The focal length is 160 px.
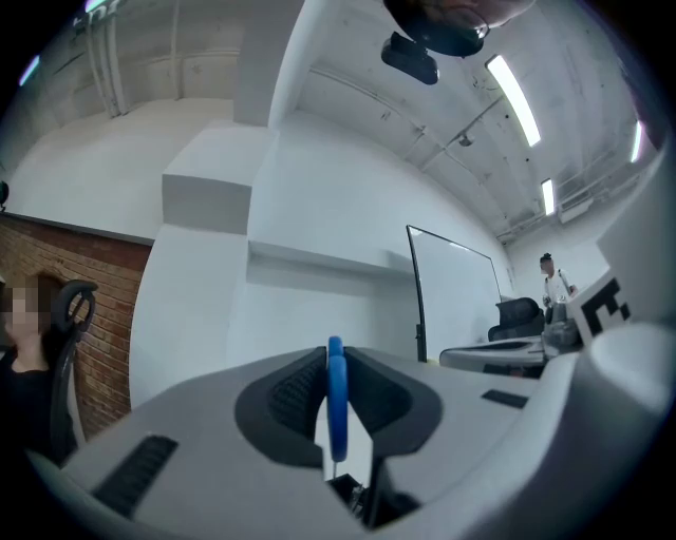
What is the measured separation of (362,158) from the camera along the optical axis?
4.200 ft

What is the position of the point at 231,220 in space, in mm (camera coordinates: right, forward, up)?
(-429, 562, 197)

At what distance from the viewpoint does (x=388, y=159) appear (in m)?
1.515

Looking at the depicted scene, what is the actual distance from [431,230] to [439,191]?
43.72 inches

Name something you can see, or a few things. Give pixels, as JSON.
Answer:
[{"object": "scissors", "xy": [336, 406]}]

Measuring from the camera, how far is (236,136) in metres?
0.570

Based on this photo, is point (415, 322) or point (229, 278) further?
point (415, 322)

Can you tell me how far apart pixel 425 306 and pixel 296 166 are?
1.113 m

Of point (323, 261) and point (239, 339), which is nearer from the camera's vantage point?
point (239, 339)

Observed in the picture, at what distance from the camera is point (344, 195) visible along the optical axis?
38.48 inches

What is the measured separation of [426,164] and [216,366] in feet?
8.808

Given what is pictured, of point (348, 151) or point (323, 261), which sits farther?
point (348, 151)

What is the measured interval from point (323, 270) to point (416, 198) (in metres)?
1.260

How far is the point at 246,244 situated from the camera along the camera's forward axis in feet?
2.045

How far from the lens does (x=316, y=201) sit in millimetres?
856

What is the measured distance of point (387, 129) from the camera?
1418 mm

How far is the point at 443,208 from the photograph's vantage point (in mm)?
1716

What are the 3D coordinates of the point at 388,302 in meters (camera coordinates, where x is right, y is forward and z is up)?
(0.338, 1.029, -0.221)
